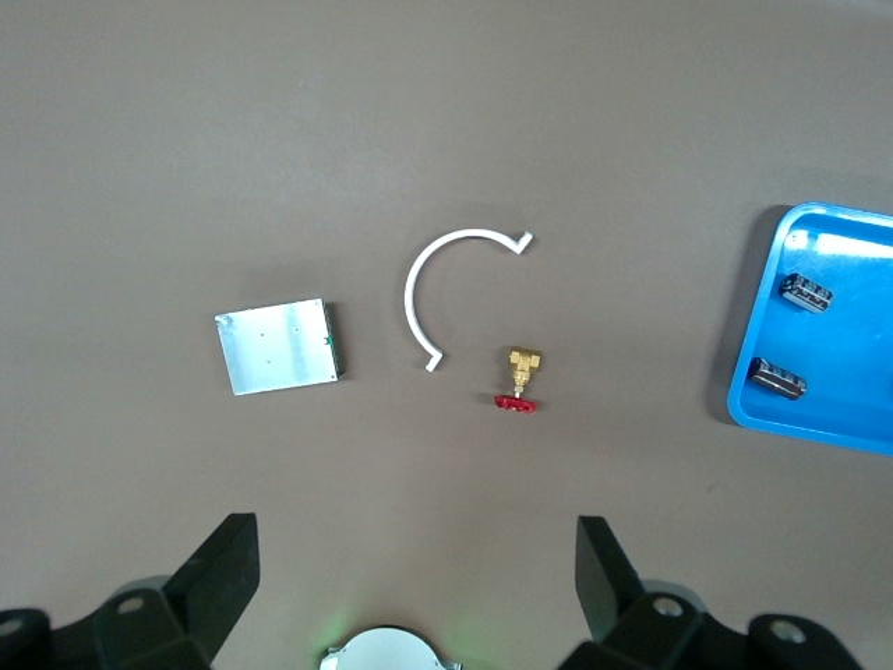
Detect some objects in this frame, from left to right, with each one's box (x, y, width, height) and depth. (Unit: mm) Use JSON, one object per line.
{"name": "silver metal box", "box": [215, 299, 127, 96], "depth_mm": 635}
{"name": "white curved plastic part", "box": [405, 229, 128, 142], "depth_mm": 614}
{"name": "brass valve", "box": [509, 348, 32, 50], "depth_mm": 636}
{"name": "blue plastic tray", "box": [728, 202, 165, 253], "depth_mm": 642}

